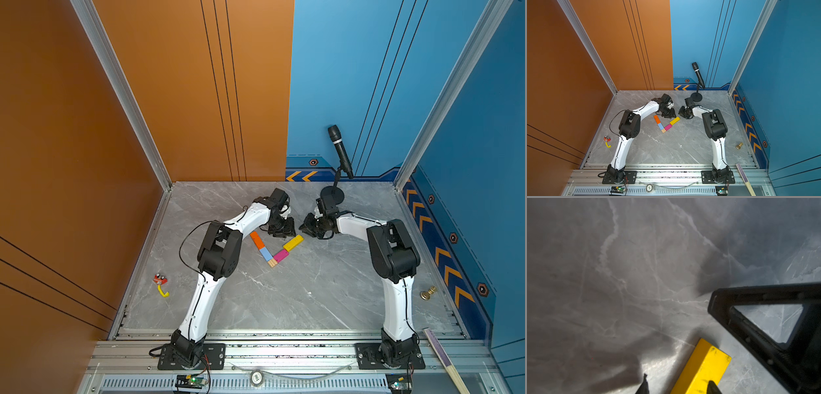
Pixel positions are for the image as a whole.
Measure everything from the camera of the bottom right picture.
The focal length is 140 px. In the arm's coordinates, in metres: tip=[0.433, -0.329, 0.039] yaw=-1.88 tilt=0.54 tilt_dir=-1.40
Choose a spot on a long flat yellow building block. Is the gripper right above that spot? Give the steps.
Long flat yellow building block: at (709, 359)
Going straight down, the gripper lands at: (668, 372)
Offset right in the picture ≈ 0.028 m
Offset up in the picture ≈ 0.010 m
Picture right, in the arm's axes = (cos(yaw), sin(yaw)) = (cos(-1.88), sin(-1.88)) = (-0.304, -0.953)
Picture up, in the arm's axes = (-sin(yaw), cos(yaw)) = (0.953, -0.304)
Move = offset right × picture right + offset up × picture up = 0.028 × (-0.304, -0.953) + 0.010 × (0.953, -0.304) = (0.001, -0.030) m
New position = tip + move = (0.433, -0.329) + (0.001, -0.030) = (0.434, -0.359) m
Length of the move = √(0.001² + (-0.030)²) = 0.030 m
Lined up (within 0.02 m)? 0.030 ≥ 0.02, so no
